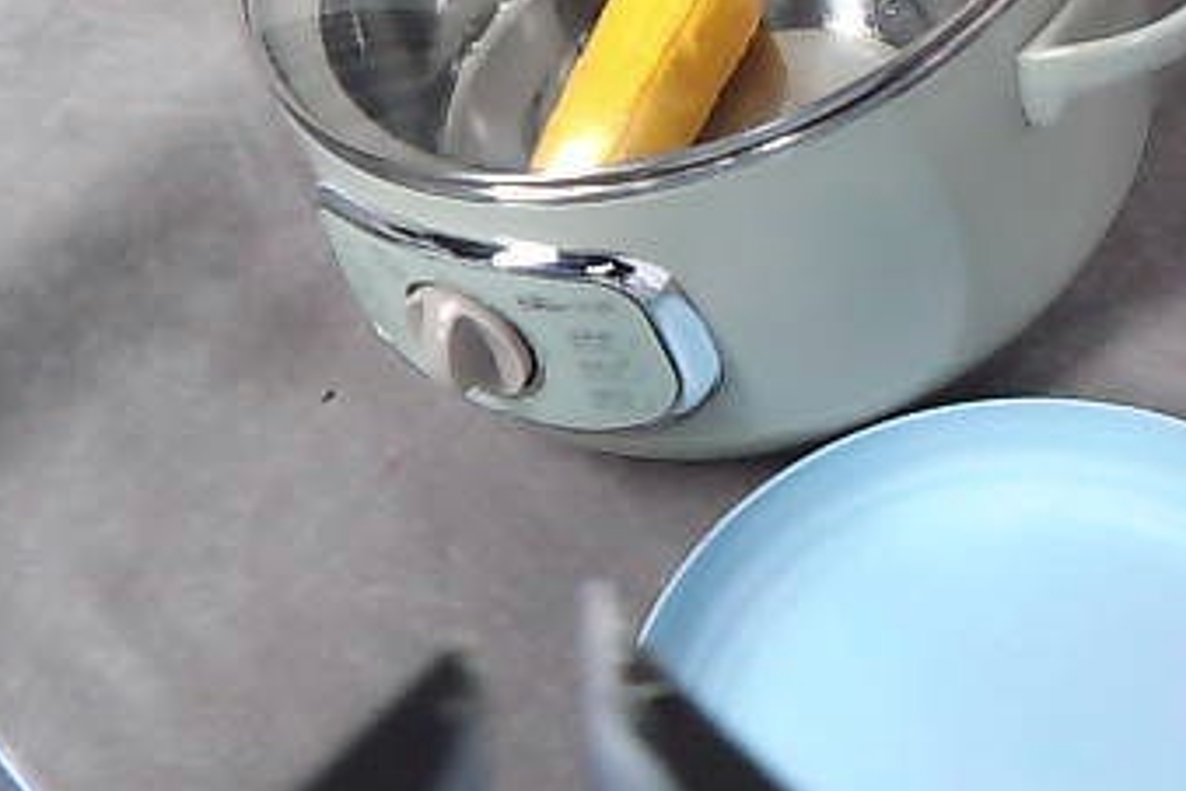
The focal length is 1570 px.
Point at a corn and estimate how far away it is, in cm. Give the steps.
Pixel: (652, 50)
Opposite edges: (594, 32), (722, 96)
Apparent size = sqrt((722 - 594)**2 + (96 - 32)**2) = 143 px
True size ~ 4.4 cm
Distance = focal length * true size / apparent size = 1570 * 4.4 / 143 = 48.3 cm
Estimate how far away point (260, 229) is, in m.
0.601
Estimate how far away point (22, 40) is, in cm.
72.5
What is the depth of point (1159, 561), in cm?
40.3
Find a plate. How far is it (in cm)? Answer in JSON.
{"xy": [1075, 712], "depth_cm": 39.0}
